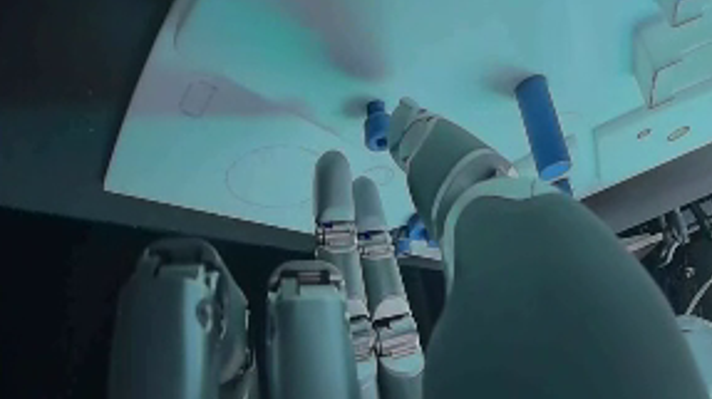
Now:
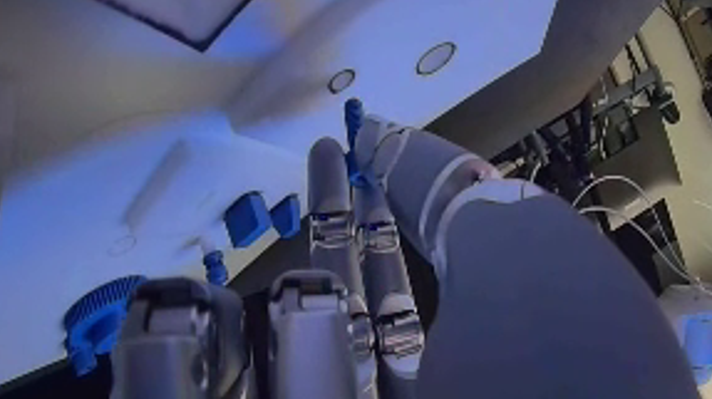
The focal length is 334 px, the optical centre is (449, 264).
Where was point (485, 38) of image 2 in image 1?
[697, 126]
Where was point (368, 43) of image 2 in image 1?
[661, 119]
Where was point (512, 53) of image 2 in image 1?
[704, 137]
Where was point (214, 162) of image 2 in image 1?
[573, 151]
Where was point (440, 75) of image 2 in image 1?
[672, 143]
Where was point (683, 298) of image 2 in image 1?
out of view
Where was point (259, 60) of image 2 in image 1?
[625, 112]
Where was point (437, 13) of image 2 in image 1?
[689, 112]
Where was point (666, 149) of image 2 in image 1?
out of view
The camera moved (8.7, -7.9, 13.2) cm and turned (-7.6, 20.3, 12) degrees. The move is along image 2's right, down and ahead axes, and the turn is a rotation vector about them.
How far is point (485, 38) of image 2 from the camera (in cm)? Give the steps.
In image 1: (697, 126)
Lens distortion: too large to triangulate
Depth by eye ≈ 17.0 cm
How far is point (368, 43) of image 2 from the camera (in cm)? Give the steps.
In image 1: (661, 119)
Lens distortion: too large to triangulate
Depth by eye ≈ 11.4 cm
